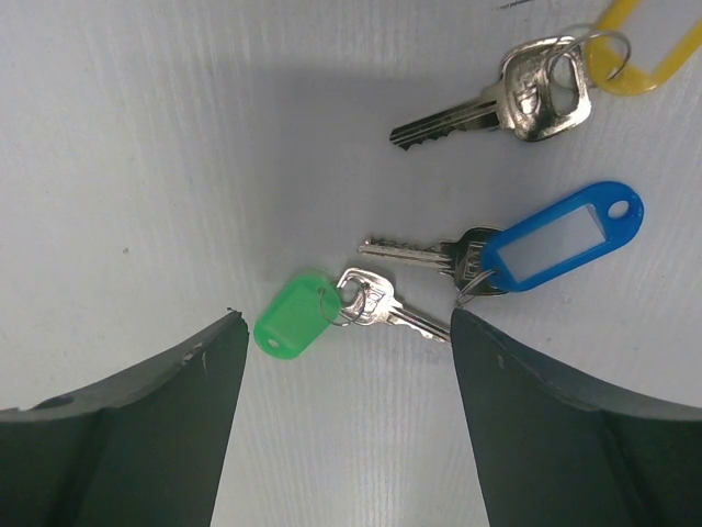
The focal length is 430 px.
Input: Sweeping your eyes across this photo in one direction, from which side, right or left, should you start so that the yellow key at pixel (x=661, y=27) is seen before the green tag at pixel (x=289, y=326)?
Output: right
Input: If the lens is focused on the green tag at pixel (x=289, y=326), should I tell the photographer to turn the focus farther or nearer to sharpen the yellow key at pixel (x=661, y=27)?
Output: nearer
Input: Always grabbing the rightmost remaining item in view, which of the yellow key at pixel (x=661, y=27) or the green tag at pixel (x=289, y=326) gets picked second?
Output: the green tag
